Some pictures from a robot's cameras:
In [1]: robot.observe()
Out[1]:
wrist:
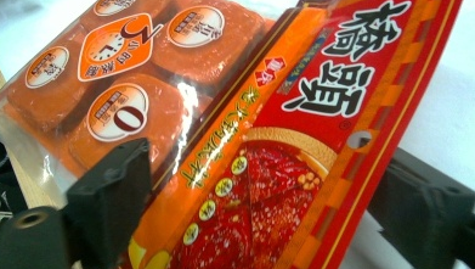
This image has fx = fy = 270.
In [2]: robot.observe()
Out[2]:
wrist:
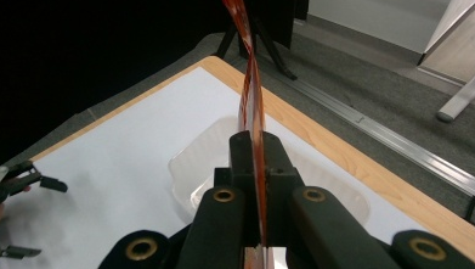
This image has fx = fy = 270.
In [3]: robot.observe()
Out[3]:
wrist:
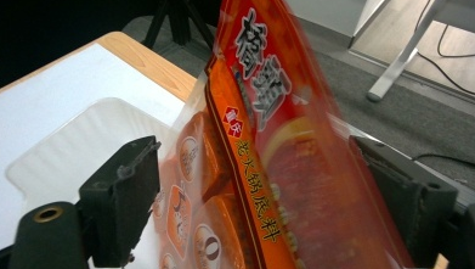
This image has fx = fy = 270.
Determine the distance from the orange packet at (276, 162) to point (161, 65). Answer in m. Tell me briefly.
roughly 0.424 meters
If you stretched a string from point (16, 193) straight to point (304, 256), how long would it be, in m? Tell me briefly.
It comes to 0.362 meters.
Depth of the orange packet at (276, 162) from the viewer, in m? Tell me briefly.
It's 0.134 meters away.
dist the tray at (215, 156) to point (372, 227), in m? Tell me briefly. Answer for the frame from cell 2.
0.250 meters or so.
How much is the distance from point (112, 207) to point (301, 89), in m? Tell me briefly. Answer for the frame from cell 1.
My estimate is 0.087 meters.
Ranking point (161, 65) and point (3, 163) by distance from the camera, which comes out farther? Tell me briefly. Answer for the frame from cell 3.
I think point (161, 65).
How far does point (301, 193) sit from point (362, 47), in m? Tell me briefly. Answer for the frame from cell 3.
Roughly 1.683 meters in a straight line.
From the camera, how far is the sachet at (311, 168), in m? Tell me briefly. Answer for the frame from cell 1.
I'd say 0.096 meters.
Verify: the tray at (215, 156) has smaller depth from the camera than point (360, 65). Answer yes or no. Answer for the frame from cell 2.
yes
